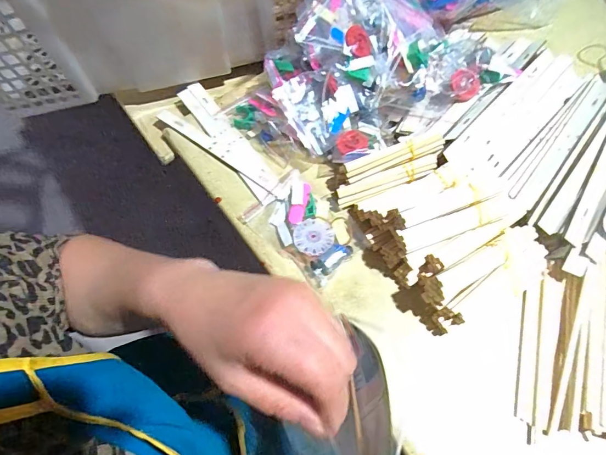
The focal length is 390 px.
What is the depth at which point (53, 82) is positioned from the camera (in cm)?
42.8

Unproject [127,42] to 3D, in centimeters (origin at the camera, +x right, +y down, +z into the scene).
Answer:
(-18.2, -19.2, 40.0)

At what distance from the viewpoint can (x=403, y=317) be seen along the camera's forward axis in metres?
0.359

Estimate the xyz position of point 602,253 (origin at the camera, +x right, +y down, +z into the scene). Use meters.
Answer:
(0.269, 0.023, 0.347)

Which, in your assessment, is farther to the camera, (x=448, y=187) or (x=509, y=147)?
(x=509, y=147)

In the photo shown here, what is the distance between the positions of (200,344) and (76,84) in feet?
1.196

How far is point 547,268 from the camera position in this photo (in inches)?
14.15

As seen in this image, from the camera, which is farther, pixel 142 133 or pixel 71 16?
pixel 142 133

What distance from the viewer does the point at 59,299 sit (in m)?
0.317

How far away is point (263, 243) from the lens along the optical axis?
1.278ft

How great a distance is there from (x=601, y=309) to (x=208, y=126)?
0.428 meters

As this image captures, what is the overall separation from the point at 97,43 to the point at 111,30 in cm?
1.9

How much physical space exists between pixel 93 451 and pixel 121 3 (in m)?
0.376

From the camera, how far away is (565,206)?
35.6cm

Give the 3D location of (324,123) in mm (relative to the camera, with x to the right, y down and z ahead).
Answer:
(22, -108, 405)

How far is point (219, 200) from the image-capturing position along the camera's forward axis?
41.9 centimetres

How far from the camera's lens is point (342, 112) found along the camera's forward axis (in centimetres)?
40.7

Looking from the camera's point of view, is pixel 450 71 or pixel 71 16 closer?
pixel 71 16

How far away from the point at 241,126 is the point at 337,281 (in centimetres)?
21.5

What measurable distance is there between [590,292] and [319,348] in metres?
0.271

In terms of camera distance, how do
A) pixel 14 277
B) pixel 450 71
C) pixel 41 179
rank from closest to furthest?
pixel 14 277 < pixel 450 71 < pixel 41 179

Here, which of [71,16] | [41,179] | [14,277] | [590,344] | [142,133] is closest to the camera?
[14,277]

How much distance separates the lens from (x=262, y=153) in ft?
1.452
